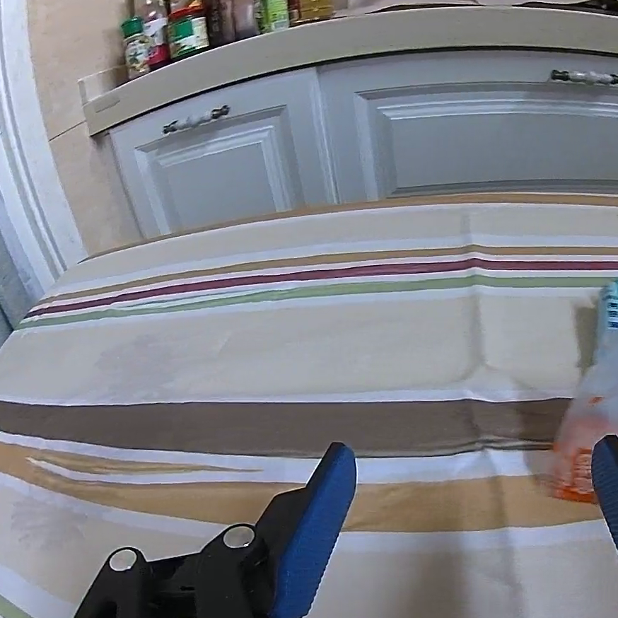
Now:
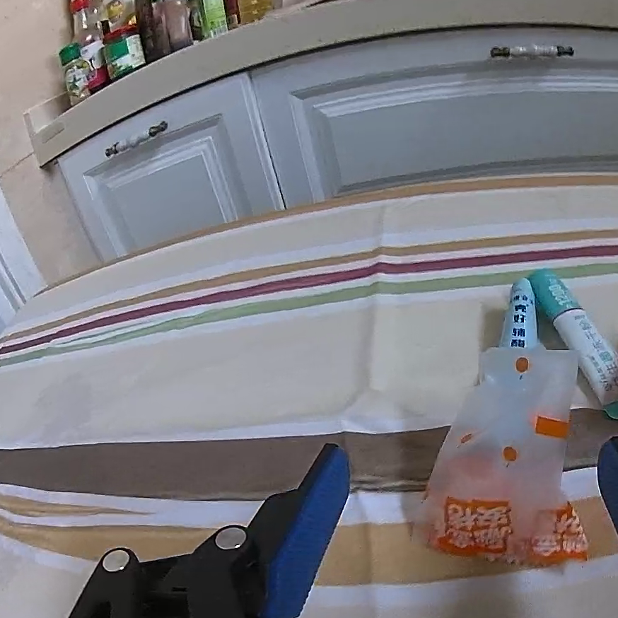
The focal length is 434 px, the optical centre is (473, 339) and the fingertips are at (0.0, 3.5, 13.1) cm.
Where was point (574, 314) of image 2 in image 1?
out of view
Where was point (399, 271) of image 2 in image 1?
[493, 268]
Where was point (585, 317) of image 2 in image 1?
out of view
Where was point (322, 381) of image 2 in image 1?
[436, 355]
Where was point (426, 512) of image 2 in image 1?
[552, 465]
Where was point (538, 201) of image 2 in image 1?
[608, 218]
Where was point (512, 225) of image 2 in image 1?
[588, 237]
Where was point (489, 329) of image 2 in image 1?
[582, 323]
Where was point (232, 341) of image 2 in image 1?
[337, 314]
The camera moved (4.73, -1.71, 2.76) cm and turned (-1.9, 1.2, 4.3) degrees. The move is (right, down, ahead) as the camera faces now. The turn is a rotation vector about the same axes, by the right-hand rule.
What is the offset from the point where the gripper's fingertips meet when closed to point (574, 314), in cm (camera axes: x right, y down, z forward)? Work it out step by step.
Match in image 1: out of view, so can't triangulate
Depth by eye ≈ 20.0 cm
Right of the camera ≈ 4.8 cm
Down from the camera ≈ -1.2 cm
Offset = (right, down, depth) - fingertips = (4.8, -1.2, 20.0) - (0.0, 3.5, 13.1) = (4.8, -4.7, 6.9) cm
If I closed now, would that point be between the fingertips? no
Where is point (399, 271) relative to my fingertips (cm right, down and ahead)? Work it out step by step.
Match in image 1: (493, 268)
Lens distortion: small
Without the rotation = (493, 268) rotated by (1.9, -1.2, -4.3) degrees = (478, 252)
Disparity in x = 478 - 399 = 79 px
Pixels from centre = 478 - 473 = 5 px
Depth = (focal length × move right - pixels from centre × move ahead) / disparity = (434 × 4.73 - 5 × 2.76) / 79 = (2052.82 - 13.8) / 79 = 2039.02 / 79 = 25.8 cm
Right of the camera = (x - centre x) × depth / focal length = (399 - 473) × 25.8 / 434 = -4.4 cm
Down from the camera = (y - centre y) × depth / focal length = (271 - 339) × 25.8 / 434 = -4.0 cm
Offset = (right, down, depth) - fingertips = (-4.4, -4.0, 25.8) - (0.0, 3.5, 13.1) = (-4.4, -7.5, 12.7) cm
If I closed now, would that point be between the fingertips? no
